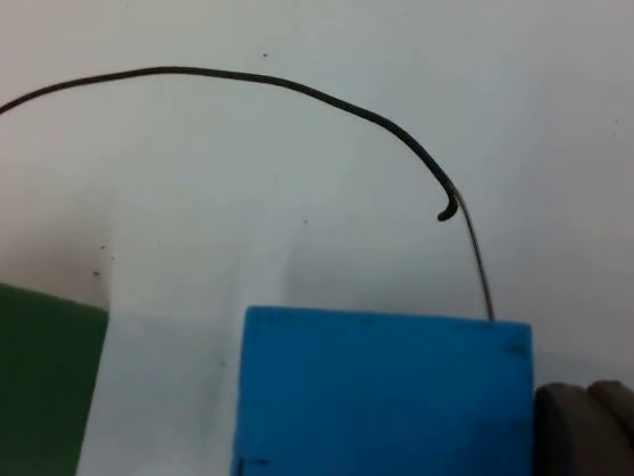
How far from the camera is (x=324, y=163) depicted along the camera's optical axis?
0.604 feet

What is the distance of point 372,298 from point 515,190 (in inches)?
1.78

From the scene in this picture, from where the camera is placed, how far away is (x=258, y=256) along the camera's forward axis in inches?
7.08

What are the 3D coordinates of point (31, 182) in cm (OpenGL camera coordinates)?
(-7.9, 1.5, -19.4)

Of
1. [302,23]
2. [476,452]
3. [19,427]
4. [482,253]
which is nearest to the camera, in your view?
[476,452]

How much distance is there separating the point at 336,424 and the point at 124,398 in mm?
86

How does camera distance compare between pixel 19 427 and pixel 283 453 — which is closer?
pixel 283 453

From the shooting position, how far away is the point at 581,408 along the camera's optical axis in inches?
4.17

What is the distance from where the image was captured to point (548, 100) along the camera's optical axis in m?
0.180

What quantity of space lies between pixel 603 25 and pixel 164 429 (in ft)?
0.503

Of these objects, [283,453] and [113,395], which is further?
[113,395]

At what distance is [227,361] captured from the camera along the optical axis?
0.571ft

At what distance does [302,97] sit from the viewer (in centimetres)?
19.0

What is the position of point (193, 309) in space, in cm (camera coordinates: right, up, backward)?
(-3.2, -1.9, -17.9)

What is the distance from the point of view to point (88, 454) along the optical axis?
6.79 inches

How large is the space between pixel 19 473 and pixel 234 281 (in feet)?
0.214

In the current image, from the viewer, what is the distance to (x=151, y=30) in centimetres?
20.1
